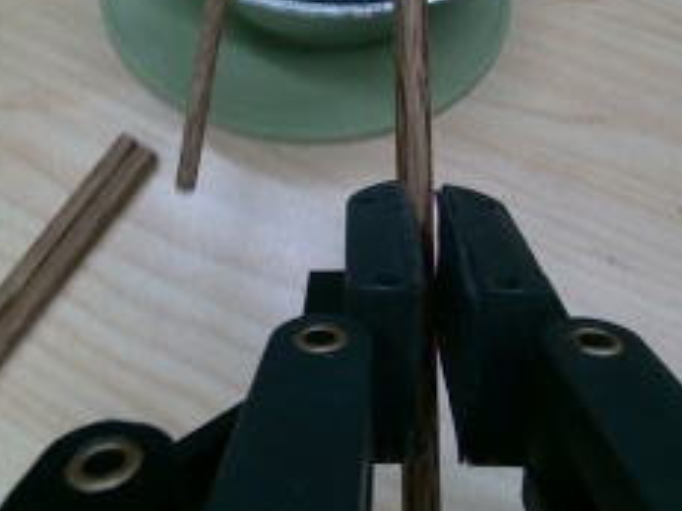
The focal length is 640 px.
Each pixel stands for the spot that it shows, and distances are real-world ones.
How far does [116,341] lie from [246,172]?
0.067 metres

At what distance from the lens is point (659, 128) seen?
231mm

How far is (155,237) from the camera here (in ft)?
0.664

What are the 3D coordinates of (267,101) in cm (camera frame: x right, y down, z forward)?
(-2.6, -5.4, 22.3)

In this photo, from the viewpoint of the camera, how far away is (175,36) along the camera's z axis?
23.3cm

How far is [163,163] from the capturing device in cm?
21.4

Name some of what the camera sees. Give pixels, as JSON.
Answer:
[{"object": "chopstick", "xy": [408, 42]}]

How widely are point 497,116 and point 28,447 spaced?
0.181 m

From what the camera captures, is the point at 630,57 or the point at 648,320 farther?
the point at 630,57

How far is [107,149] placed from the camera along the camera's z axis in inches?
8.49

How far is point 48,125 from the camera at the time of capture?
0.718 feet

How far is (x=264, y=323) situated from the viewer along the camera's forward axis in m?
0.192

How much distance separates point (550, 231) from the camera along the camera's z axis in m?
0.210

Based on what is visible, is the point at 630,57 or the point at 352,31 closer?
the point at 352,31

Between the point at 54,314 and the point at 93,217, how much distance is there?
0.031 m

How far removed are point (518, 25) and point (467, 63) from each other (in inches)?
1.37

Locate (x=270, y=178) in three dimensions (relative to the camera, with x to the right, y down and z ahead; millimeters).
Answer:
(-23, -26, 214)

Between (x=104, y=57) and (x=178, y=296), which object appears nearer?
(x=178, y=296)
